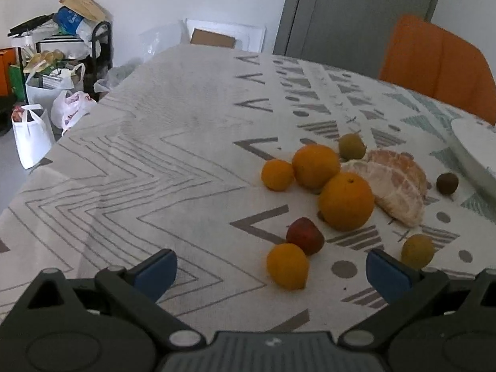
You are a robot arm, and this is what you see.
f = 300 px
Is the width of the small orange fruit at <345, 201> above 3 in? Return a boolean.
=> False
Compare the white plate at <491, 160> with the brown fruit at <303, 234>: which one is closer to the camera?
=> brown fruit
